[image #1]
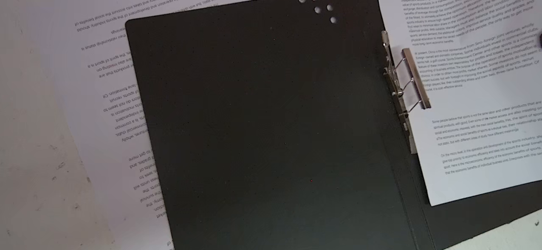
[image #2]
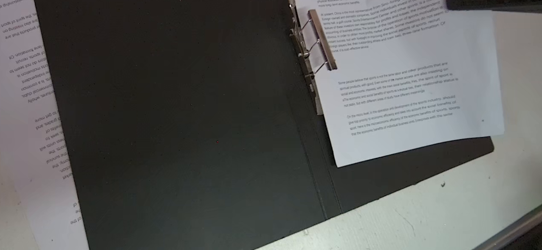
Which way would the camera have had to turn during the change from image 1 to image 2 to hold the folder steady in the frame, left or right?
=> left
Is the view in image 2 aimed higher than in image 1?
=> no
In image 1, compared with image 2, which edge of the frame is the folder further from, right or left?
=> left
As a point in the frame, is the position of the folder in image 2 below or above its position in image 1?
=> above
